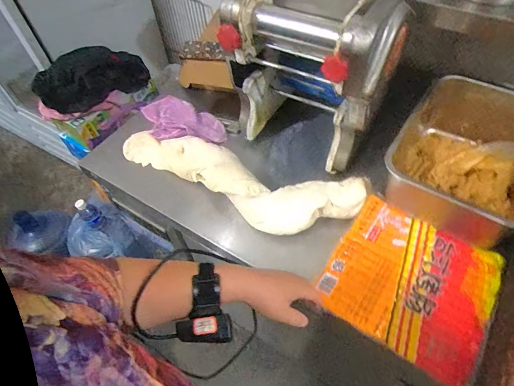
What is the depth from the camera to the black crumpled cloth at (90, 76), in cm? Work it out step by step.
Edges: (37, 96), (139, 56)
Actual size across the view ≈ 37.0 cm
Apparent size = √((139 - 37)² + (96 - 56)²) = 110 px
Focal length ≈ 350 px
Distance from the camera = focal length × actual size / apparent size = 350 × 37.0 / 110 = 117.7 cm
